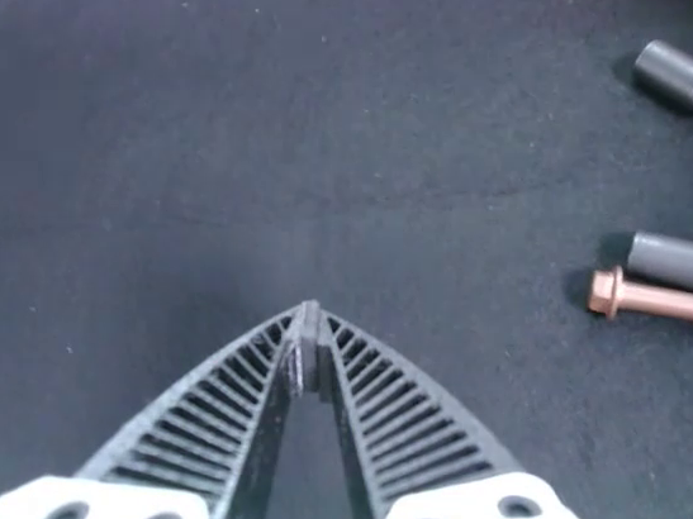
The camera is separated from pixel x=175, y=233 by 0.304 meters.
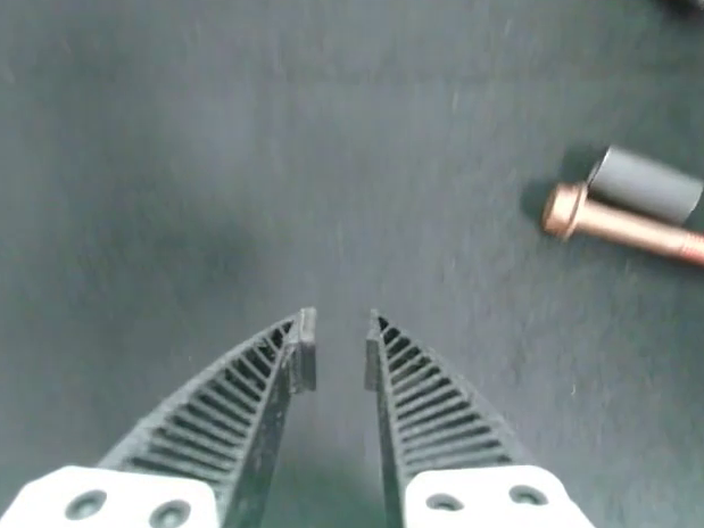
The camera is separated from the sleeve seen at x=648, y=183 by 0.181 meters.
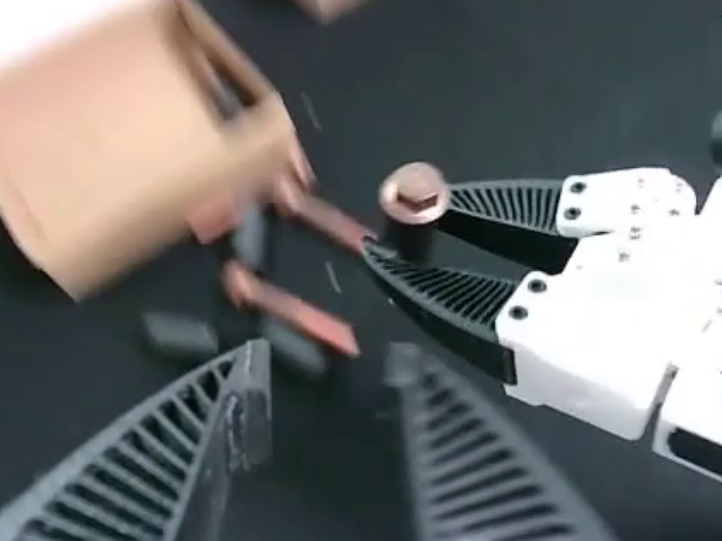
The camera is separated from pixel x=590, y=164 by 0.423 meters.
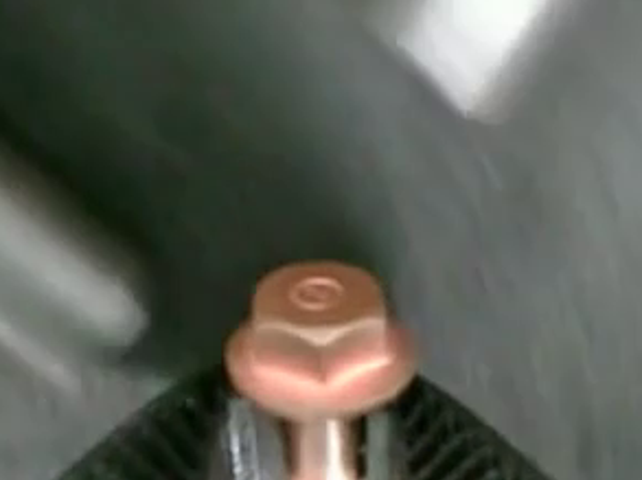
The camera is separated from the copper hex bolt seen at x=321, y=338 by 0.107 meters.
